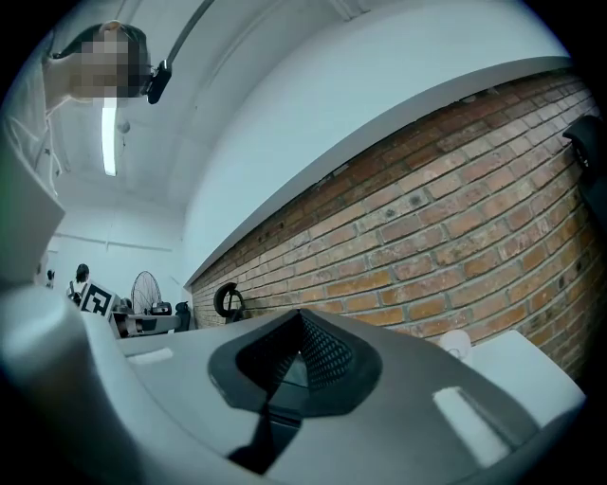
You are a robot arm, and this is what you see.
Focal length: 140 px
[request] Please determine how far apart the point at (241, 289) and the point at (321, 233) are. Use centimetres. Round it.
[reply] approximately 69cm
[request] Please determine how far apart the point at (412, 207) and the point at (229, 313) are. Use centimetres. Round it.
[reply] approximately 83cm
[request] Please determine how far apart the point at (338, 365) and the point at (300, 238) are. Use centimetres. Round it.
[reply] approximately 55cm
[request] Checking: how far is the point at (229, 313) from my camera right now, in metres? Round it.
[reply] approximately 0.59m
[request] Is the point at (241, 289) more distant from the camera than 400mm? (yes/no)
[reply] yes
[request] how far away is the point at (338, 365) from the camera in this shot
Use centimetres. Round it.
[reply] approximately 6cm
